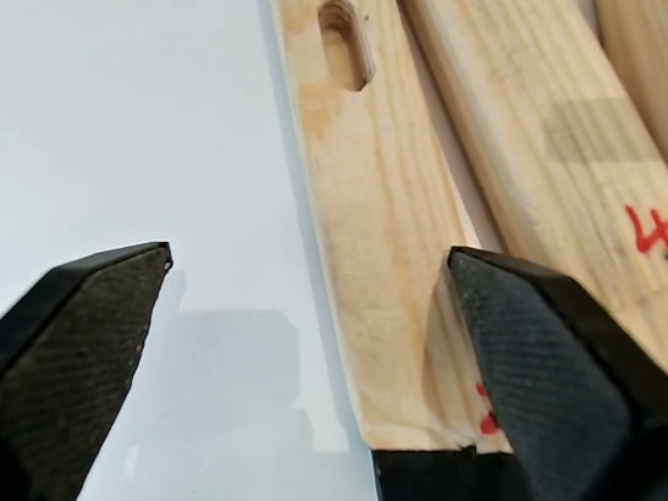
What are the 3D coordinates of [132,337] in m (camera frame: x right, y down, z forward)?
(-0.044, 0.019, 0.079)

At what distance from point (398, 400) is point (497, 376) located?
25 millimetres

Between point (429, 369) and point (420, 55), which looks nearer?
point (429, 369)

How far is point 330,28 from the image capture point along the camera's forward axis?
12.6 centimetres

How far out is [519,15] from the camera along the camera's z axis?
0.399 feet

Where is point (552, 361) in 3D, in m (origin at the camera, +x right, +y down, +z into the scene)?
(0.035, 0.018, 0.062)

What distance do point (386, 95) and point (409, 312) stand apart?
0.216 ft

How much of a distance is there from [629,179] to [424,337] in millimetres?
75

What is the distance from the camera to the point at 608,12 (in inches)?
5.42

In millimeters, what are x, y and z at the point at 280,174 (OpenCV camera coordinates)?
(-19, -27, 127)

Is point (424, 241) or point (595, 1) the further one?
point (595, 1)

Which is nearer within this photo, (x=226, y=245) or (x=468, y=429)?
(x=468, y=429)

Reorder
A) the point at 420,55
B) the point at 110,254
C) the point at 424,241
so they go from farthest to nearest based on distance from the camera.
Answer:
1. the point at 420,55
2. the point at 424,241
3. the point at 110,254

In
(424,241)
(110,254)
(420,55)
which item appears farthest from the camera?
(420,55)

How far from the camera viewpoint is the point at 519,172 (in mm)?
111

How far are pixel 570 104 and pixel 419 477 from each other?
112 mm

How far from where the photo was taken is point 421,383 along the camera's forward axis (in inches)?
3.62

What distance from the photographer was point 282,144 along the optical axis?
0.129m

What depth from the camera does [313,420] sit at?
0.112 metres

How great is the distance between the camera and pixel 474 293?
85 millimetres

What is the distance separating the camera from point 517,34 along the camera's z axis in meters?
0.120

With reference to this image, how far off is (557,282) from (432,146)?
56 mm

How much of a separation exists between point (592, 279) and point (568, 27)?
0.266ft
